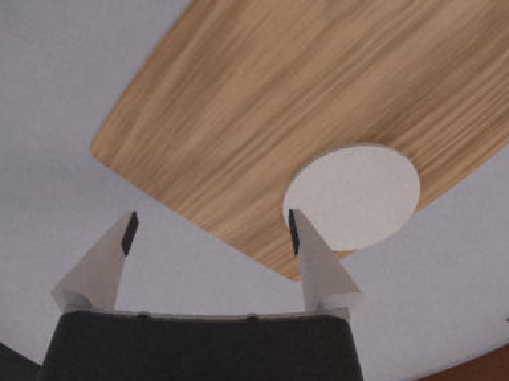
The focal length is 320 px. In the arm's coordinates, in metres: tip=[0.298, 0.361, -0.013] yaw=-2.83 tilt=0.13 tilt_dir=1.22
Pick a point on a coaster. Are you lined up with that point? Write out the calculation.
Coaster: at (354, 193)
Where the gripper would land: (223, 154)
Gap right in the picture ≈ 0.087 m
Gap up in the picture ≈ -0.025 m
Picture right, in the arm's axes = (cos(yaw), sin(yaw)) = (cos(-2.83), sin(-2.83)) = (-0.952, -0.307)
Picture up, in the arm's axes = (-sin(yaw), cos(yaw)) = (0.307, -0.952)
Move = gap right × picture right + gap up × picture up = 0.087 × (-0.952, -0.307) + (-0.025) × (0.307, -0.952) = (-0.090, -0.003) m
Target = tip + move = (0.298, 0.361) + (-0.090, -0.003) = (0.208, 0.358) m
Distance to move = √((-0.090)² + (-0.003)²) = 0.090 m
Lined up (within 0.02 m)? 0.090 ≥ 0.02, so no
